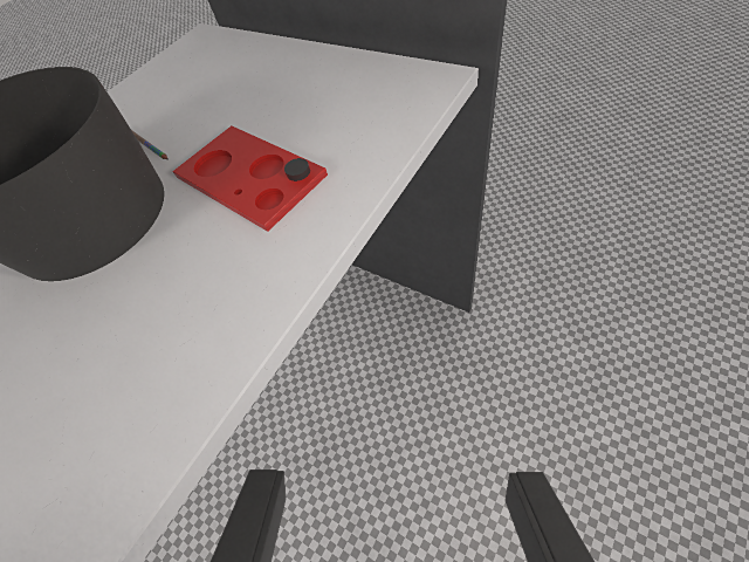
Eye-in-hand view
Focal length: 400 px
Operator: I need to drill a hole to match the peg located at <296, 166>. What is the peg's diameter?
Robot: roughly 1.2 in
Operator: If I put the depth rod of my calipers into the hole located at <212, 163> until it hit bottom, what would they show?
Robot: roughly 0.4 in
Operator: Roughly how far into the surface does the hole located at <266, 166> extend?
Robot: roughly 0.3 in
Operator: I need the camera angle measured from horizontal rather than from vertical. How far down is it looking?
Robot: roughly 56°
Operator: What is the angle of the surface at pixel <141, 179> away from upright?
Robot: roughly 6°
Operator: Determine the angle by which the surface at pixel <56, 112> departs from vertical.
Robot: roughly 5°
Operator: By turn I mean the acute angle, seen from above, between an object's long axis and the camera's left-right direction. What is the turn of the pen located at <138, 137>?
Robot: roughly 42°
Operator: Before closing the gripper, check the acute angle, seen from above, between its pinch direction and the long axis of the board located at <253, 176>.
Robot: roughly 37°
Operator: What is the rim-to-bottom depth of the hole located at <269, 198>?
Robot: roughly 0.4 in
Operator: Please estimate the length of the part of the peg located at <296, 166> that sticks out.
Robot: roughly 0.4 in
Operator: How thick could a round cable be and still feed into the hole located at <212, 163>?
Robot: roughly 2.1 in
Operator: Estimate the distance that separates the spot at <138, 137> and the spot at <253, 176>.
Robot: roughly 8.9 in
